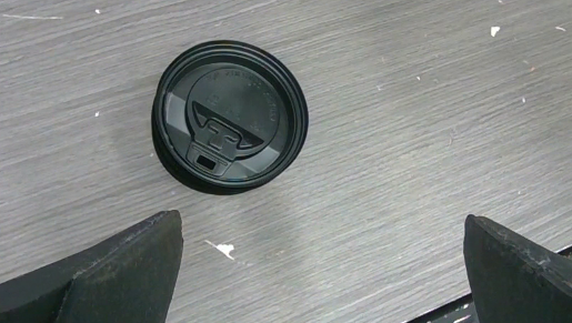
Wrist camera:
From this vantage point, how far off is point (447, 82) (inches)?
14.9 in
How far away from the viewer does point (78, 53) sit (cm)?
34.4 cm
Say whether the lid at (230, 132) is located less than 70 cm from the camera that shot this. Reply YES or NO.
YES
